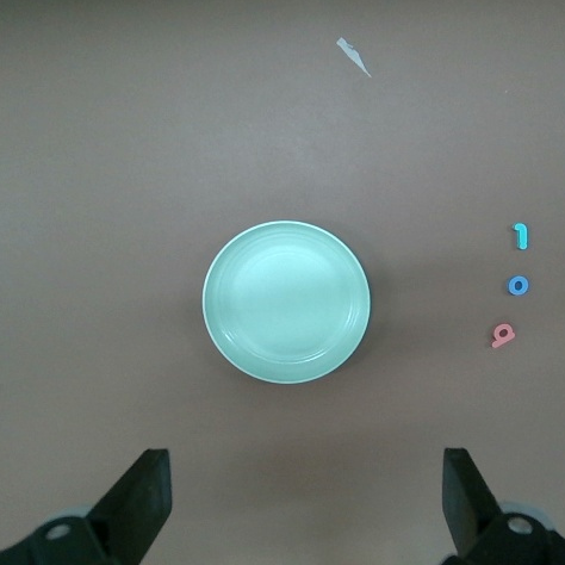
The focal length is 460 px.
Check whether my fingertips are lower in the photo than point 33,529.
no

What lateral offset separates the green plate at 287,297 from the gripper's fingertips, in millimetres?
51 mm to the left

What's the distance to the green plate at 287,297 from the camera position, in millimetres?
568 mm

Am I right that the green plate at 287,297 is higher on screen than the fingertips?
yes

